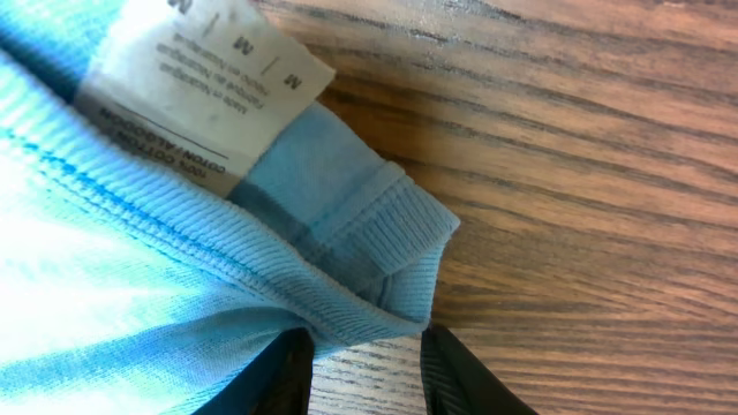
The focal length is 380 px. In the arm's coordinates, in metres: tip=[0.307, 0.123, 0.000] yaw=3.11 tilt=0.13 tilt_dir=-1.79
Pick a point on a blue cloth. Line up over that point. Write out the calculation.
Blue cloth: pixel (159, 276)
Where the gripper would land: (364, 335)
Gap right in the image ~ -0.051 m
Gap up in the image ~ 0.017 m
Image right, in the arm's axes = (cos(yaw), sin(yaw)) = (cos(3.11), sin(3.11)) = (-1.000, 0.032)
Image up, in the arm's axes = (-sin(yaw), cos(yaw)) = (-0.032, -1.000)
Move = gap right * image right + gap up * image up = -0.051 * (-1.000, 0.032) + 0.017 * (-0.032, -1.000) = (0.050, -0.019) m
New position = tip + move = (0.307, 0.123) + (0.050, -0.019) = (0.357, 0.104) m
Distance to move = sqrt(0.050**2 + (-0.019)**2) = 0.053 m
Already lined up (within 0.02 m)? 0.053 >= 0.02, so no
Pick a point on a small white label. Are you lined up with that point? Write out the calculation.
Small white label: pixel (203, 108)
Where the gripper would land: (364, 335)
Gap right in the image ~ -0.035 m
Gap up in the image ~ 0.058 m
Image right, in the arm's axes = (cos(yaw), sin(yaw)) = (cos(3.11), sin(3.11)) = (-1.000, 0.032)
Image up, in the arm's axes = (-sin(yaw), cos(yaw)) = (-0.032, -1.000)
Move = gap right * image right + gap up * image up = -0.035 * (-1.000, 0.032) + 0.058 * (-0.032, -1.000) = (0.033, -0.059) m
New position = tip + move = (0.307, 0.123) + (0.033, -0.059) = (0.340, 0.064) m
Distance to move = sqrt(0.033**2 + (-0.059)**2) = 0.068 m
Lined up (within 0.02 m)? 0.068 >= 0.02, so no
